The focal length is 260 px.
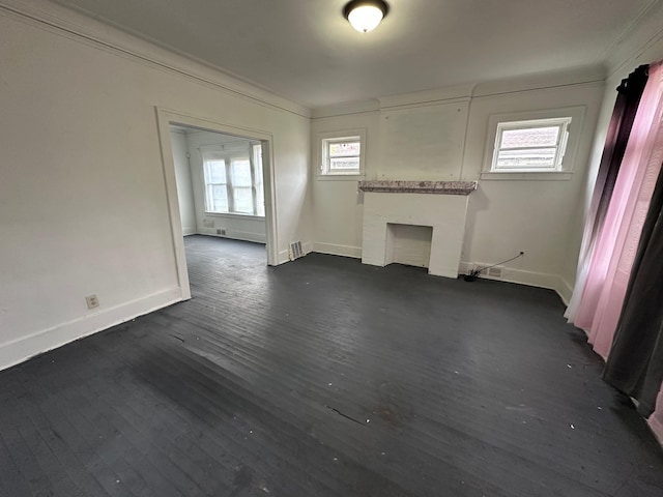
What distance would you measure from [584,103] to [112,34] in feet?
15.8

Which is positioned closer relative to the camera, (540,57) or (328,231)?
(540,57)

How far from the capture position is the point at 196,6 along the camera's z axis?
196 centimetres

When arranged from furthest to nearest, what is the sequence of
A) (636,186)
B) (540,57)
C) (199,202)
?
(199,202) > (540,57) > (636,186)

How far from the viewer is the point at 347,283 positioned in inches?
145

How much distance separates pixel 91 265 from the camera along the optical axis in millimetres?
2346

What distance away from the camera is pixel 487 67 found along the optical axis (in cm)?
297

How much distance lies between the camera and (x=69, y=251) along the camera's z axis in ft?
7.24

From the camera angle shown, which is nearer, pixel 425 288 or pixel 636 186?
pixel 636 186

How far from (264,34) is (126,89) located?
1.34 m

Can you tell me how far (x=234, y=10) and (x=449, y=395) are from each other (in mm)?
3168

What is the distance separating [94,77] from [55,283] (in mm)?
1730

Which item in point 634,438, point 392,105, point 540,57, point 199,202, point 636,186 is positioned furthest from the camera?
point 199,202

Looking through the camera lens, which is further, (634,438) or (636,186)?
(636,186)

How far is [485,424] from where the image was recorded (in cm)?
153

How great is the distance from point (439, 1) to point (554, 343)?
2.87m

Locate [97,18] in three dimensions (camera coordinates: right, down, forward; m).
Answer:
(-1.86, -1.84, 2.11)

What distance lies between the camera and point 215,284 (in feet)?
11.9

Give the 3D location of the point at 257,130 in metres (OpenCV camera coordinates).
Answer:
(-1.04, -1.66, 3.73)

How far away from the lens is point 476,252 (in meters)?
3.91

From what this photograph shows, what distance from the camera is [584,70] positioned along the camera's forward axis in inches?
116

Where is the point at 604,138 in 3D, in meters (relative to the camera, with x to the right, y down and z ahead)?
(2.75, -1.11, 2.67)

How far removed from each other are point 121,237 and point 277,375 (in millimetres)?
1989
